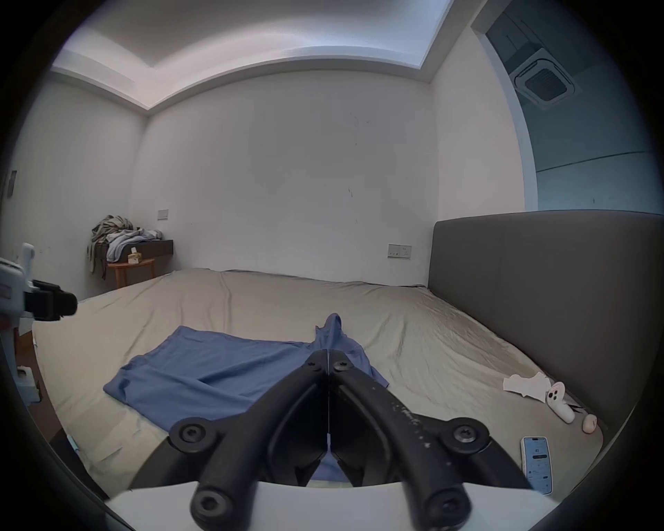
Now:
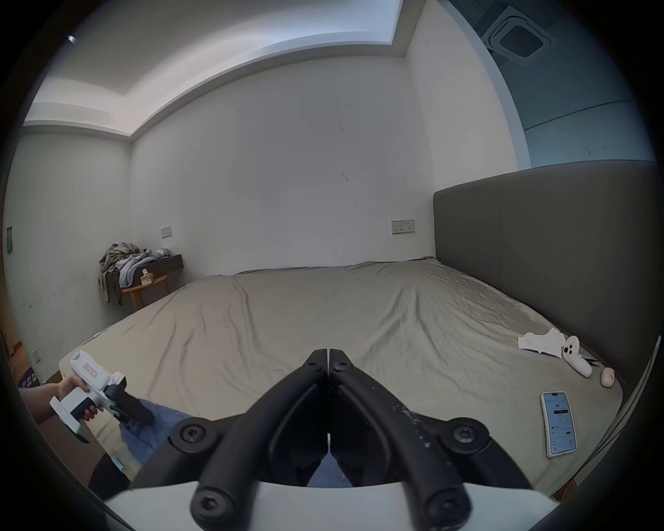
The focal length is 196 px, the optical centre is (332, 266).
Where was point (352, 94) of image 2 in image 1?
[371, 112]
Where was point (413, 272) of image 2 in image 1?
[403, 299]
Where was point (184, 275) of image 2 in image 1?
[173, 261]
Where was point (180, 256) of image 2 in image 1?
[171, 242]
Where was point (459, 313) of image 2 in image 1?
[445, 346]
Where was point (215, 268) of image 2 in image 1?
[205, 261]
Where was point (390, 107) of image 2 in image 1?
[407, 131]
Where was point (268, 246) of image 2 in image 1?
[262, 248]
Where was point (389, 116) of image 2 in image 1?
[404, 140]
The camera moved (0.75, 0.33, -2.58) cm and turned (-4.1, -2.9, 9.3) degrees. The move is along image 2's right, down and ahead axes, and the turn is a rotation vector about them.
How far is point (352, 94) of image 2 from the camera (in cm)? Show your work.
Match in image 1: (371, 112)
Lens distortion: too large to triangulate
Depth by eye: about 116.6 cm
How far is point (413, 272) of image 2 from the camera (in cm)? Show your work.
Match in image 1: (403, 299)
Lens distortion: small
With the camera's turn undone = (403, 299) rotated by (4.1, 2.9, -9.3) degrees = (417, 272)
Shift in x = 417 - 413 = 4 px, too small to triangulate
Depth by eye: about 110.8 cm
